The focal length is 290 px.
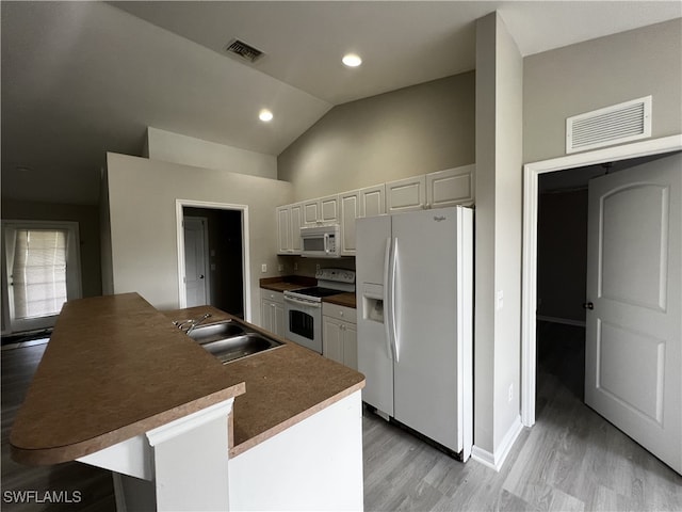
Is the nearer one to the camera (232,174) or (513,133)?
(513,133)

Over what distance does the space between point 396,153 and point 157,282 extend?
3085 mm

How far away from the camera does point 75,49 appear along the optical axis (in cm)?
252

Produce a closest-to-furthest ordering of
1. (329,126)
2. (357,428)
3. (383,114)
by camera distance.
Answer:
(357,428) < (383,114) < (329,126)

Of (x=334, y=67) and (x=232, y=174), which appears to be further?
(x=232, y=174)

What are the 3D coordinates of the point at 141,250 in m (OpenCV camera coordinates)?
(-2.20, -0.06, 3.25)

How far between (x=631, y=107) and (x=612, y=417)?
2.30 m

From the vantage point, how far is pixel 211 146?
4.24 metres

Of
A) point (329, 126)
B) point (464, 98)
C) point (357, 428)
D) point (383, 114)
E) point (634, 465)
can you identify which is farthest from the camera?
point (329, 126)

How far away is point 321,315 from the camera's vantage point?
10.8 feet

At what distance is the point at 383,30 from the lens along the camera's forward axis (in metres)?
2.14

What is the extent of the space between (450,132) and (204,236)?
4.92 m

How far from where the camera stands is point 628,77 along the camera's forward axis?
1.88 meters

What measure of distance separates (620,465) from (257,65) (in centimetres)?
431

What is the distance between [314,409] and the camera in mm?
1045

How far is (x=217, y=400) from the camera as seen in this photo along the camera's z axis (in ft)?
2.31

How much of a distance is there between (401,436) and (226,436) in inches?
77.4

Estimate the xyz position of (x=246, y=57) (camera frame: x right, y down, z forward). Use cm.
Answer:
(-88, -185, 274)

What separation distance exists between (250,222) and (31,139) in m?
2.66

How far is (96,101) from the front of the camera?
10.3 ft

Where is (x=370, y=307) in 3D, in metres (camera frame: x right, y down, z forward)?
(0.25, 0.44, 2.54)

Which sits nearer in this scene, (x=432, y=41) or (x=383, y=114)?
(x=432, y=41)

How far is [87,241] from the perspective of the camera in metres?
5.95
